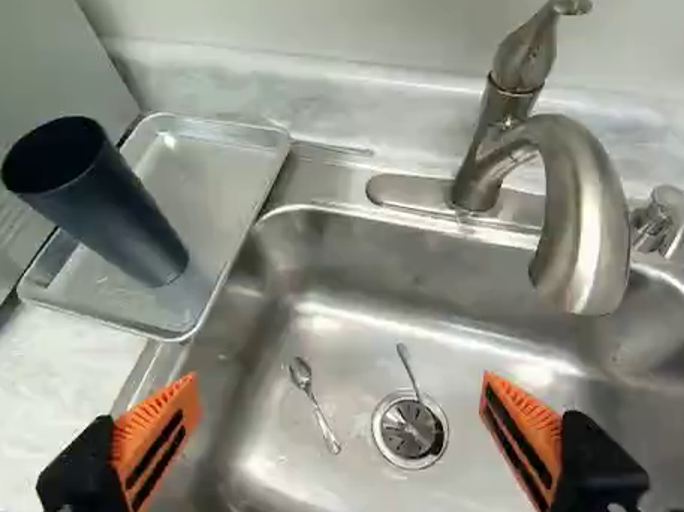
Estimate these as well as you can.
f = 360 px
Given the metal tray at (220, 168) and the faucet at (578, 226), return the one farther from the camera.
the metal tray
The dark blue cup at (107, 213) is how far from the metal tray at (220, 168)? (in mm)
226 mm
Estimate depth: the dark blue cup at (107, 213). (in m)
0.308 m
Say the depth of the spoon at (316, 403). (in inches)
22.2 in
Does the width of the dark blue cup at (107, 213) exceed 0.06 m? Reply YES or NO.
YES
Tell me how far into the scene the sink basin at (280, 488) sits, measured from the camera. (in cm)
51.3 cm
